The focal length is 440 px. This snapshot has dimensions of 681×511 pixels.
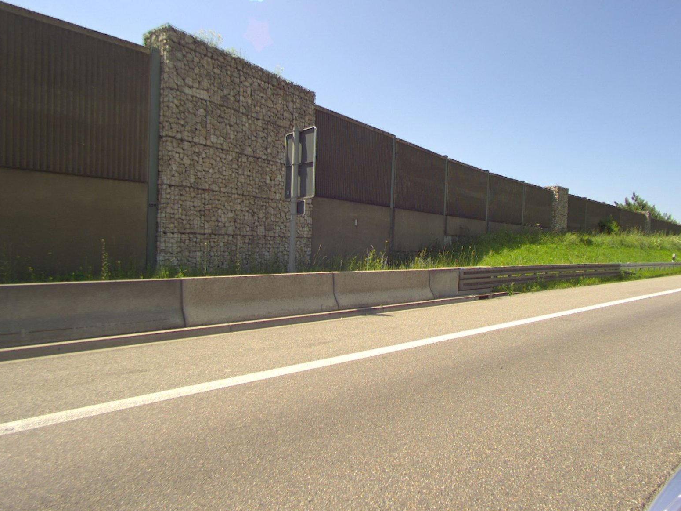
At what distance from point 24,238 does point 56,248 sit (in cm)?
52

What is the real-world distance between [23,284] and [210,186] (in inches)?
186

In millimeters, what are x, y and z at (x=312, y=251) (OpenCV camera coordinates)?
(-884, -138, 14077)

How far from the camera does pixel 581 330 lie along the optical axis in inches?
318

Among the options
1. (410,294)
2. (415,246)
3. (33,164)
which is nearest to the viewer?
(33,164)

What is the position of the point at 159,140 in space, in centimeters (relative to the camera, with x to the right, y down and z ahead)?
(-396, -242, 955)

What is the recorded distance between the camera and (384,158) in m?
16.9

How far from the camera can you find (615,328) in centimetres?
817

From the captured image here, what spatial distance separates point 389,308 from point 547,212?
24899mm

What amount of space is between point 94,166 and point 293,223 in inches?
169

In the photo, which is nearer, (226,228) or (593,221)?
(226,228)

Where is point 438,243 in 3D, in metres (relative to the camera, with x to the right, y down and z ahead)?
(4.63, -0.55, 20.51)

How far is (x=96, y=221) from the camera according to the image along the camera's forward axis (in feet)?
28.7

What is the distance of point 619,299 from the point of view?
12850mm

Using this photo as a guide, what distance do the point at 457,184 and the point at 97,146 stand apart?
1730 centimetres

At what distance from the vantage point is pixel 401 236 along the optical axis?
18148 mm

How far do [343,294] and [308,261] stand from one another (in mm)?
3533

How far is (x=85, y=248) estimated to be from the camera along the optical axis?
868 centimetres

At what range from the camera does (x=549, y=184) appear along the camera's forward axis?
1278 inches

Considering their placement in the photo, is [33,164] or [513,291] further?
[513,291]

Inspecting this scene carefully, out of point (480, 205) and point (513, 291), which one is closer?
point (513, 291)

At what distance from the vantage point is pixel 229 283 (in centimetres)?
842

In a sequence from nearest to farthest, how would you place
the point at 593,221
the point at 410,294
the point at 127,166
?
the point at 127,166 < the point at 410,294 < the point at 593,221
